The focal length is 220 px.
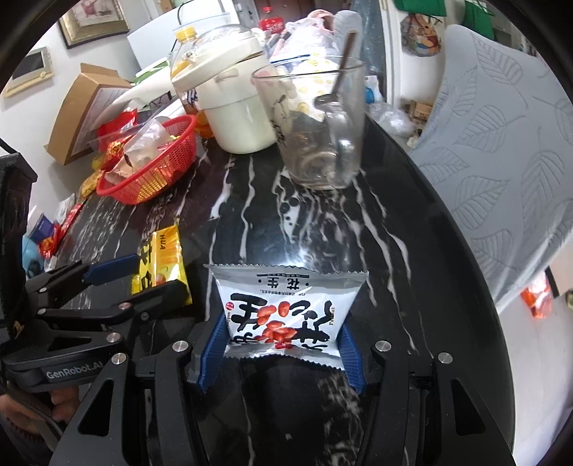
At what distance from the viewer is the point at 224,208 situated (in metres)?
0.212

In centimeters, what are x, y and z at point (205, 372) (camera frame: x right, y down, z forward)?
(-2.7, 4.5, 6.5)

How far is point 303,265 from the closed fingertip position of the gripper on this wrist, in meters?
0.038

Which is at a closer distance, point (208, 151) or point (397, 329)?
point (397, 329)

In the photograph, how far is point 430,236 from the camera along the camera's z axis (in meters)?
0.146

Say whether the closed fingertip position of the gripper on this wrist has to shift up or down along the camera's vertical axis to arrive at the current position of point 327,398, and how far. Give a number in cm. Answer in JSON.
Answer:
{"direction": "down", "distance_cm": 5.2}

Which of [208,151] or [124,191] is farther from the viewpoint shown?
[208,151]

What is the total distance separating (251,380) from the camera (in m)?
0.118

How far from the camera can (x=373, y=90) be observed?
137.6cm

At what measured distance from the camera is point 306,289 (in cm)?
10.0

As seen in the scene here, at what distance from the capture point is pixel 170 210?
0.764 feet

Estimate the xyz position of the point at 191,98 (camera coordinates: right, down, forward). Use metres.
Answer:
(-0.134, -0.218, 0.256)

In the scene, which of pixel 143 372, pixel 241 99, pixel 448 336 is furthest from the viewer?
pixel 241 99

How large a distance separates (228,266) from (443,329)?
13.7cm

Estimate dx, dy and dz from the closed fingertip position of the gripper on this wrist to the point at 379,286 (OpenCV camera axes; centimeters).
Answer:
(6.4, -0.8, 0.6)

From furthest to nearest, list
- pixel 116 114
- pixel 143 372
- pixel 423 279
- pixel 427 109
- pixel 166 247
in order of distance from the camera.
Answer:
pixel 427 109 > pixel 116 114 > pixel 166 247 > pixel 423 279 > pixel 143 372

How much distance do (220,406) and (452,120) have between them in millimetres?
564

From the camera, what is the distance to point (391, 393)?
0.164 ft

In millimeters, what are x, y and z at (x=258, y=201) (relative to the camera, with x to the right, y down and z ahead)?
(-23, -41, 206)

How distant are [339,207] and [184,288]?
136 mm

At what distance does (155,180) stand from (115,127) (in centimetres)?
40.7

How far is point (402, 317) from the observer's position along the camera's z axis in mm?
120

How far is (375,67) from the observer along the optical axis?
131.5 centimetres

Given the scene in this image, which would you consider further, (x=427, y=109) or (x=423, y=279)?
(x=427, y=109)

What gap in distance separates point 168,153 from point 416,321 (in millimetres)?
274

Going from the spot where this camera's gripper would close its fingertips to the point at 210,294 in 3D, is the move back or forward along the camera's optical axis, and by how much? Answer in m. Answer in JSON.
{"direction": "forward", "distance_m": 0.031}

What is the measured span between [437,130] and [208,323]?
21.05 inches
